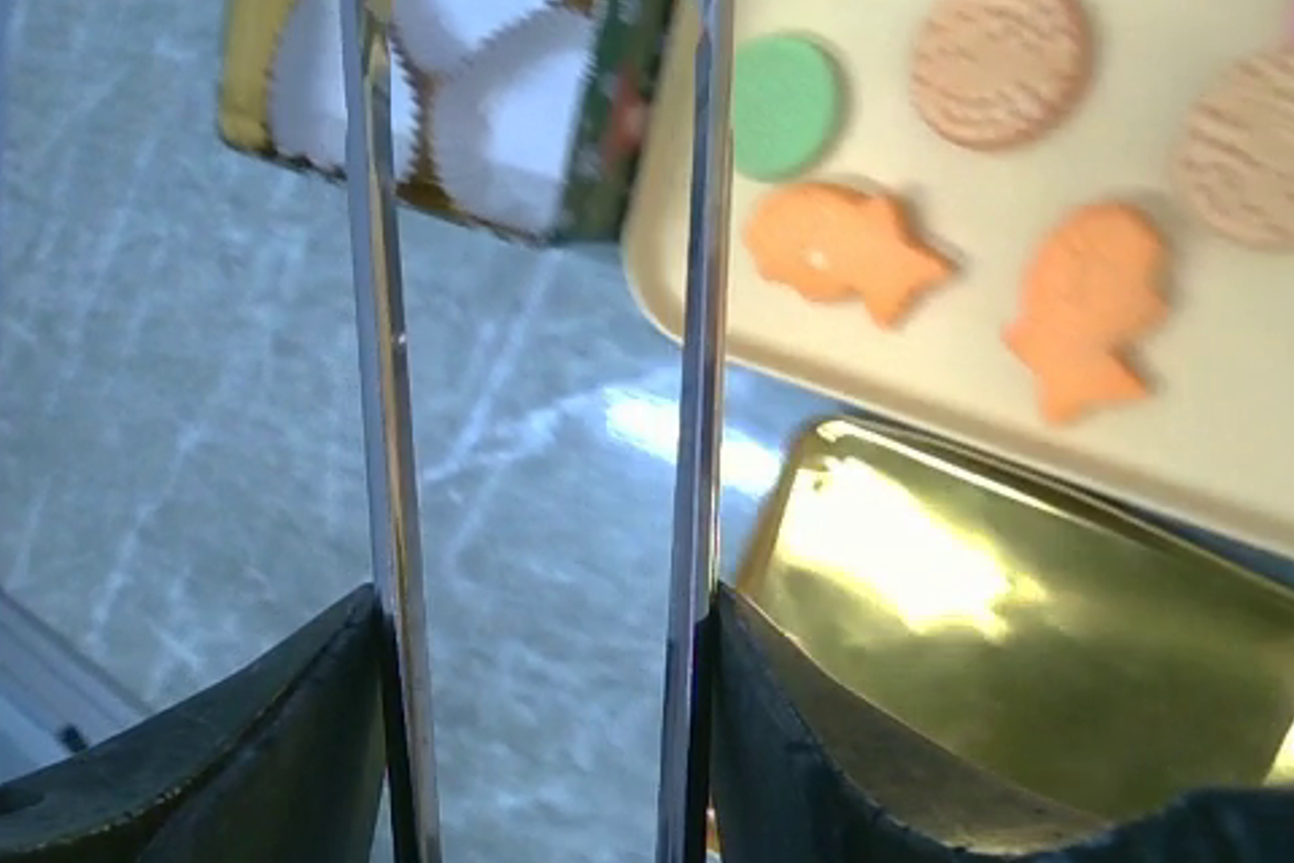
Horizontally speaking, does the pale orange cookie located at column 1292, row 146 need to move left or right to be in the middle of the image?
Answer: Left.
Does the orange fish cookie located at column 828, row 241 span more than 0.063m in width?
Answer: No.
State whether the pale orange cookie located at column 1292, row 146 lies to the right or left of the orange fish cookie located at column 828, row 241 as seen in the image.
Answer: Right.
